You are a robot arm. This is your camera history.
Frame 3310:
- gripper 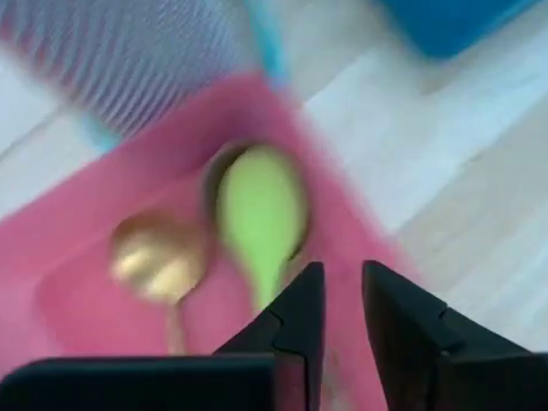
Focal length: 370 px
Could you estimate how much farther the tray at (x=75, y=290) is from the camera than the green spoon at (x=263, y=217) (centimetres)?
About 3.1 cm further away.

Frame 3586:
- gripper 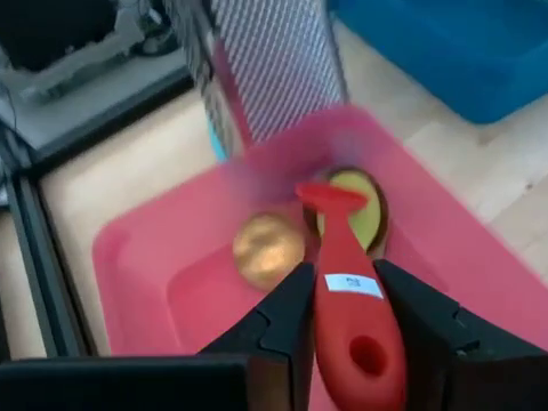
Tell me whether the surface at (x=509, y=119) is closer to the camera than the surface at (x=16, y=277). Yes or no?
yes

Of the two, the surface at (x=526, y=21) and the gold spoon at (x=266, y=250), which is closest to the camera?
Looks like the gold spoon at (x=266, y=250).

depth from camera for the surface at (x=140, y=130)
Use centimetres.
39.9 cm.

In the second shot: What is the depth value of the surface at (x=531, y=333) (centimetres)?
Close to 17.8 cm.

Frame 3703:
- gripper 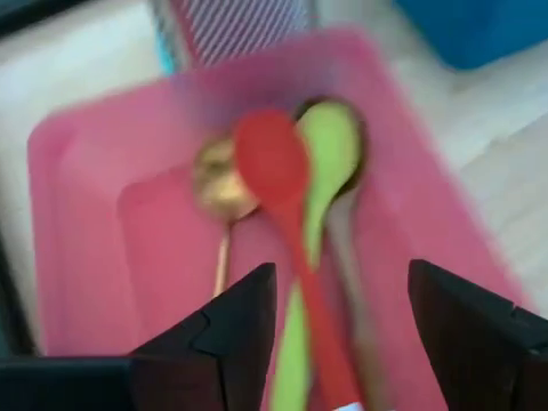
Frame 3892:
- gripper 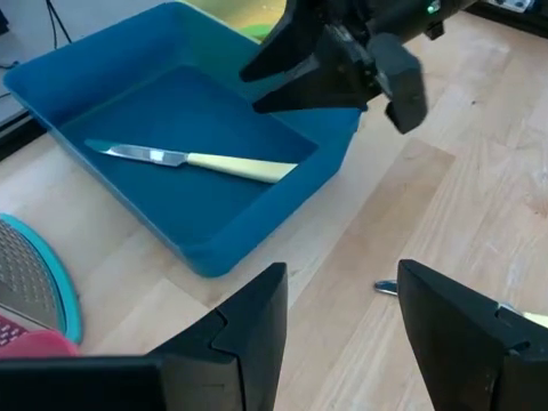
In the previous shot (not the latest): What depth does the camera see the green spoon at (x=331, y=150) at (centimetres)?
It's roughly 21.0 cm from the lens.

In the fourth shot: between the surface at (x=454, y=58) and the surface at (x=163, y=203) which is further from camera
The surface at (x=454, y=58) is the farther one.

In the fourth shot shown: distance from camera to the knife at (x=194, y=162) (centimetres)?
The camera is 34.5 cm from the knife at (x=194, y=162).

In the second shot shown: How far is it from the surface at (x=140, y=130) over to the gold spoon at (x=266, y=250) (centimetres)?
~22.5 cm

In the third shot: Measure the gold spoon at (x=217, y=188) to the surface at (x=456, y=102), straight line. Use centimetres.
About 17.1 cm apart.

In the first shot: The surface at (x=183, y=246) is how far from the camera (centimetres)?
Depth: 19.5 cm.

